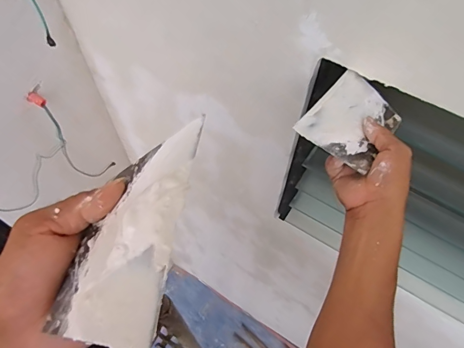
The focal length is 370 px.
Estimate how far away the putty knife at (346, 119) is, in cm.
44.7
